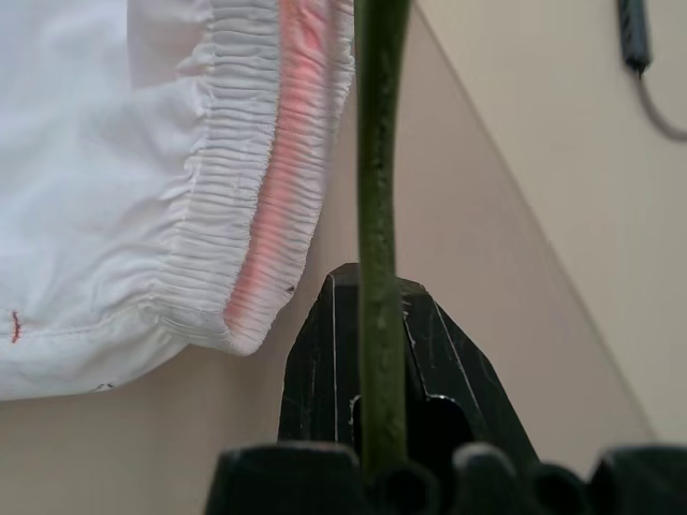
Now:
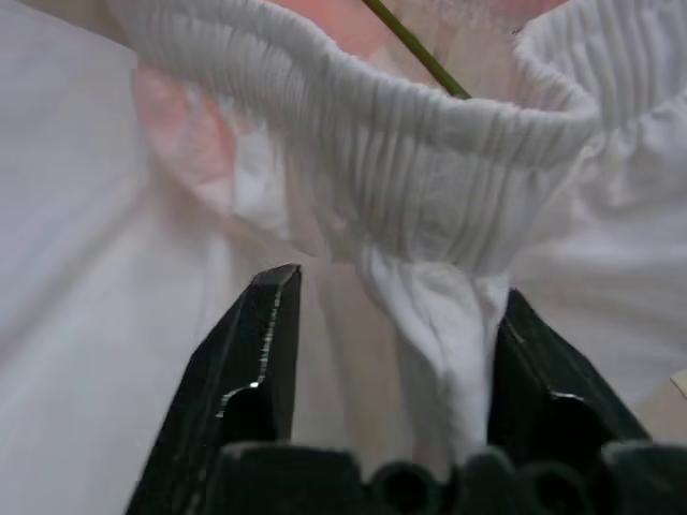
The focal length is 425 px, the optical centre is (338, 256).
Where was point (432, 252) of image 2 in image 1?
moved
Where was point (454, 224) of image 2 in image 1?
moved
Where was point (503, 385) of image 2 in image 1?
on the gripper
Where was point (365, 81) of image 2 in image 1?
moved
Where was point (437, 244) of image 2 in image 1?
moved
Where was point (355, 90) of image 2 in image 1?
moved
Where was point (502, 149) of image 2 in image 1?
moved
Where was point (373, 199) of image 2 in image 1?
moved
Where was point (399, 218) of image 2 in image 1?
moved
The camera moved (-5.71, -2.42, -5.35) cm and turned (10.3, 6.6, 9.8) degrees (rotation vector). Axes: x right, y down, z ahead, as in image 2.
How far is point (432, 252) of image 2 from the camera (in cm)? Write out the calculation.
Same point in image 1: it moved, so can't triangulate
Depth ≈ 7.2 cm
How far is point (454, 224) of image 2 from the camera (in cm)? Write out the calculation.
Same point in image 1: it moved, so can't triangulate
Depth ≈ 6.9 cm
